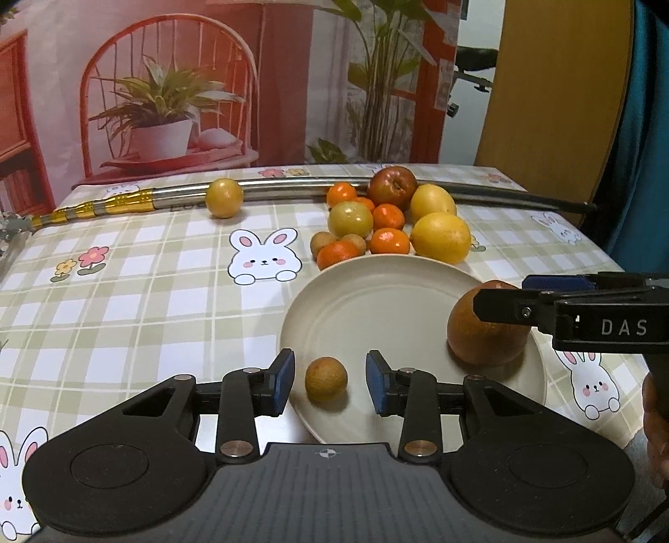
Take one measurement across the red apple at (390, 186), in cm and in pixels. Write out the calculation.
Real size: about 5.5 cm
Edge pixels: (369, 182), (415, 191)
Size in pixels = sqrt((415 - 369)^2 + (191 - 182)^2) = 47 px
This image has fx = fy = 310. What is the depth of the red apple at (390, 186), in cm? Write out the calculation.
Depth = focal length * real size / size in pixels = 310 * 5.5 / 47 = 36.3 cm
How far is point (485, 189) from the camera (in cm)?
43.8
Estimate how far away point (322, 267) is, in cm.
26.9
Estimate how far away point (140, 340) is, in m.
0.208
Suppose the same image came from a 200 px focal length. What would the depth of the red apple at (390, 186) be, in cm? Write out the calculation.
Depth = focal length * real size / size in pixels = 200 * 5.5 / 47 = 23.4 cm
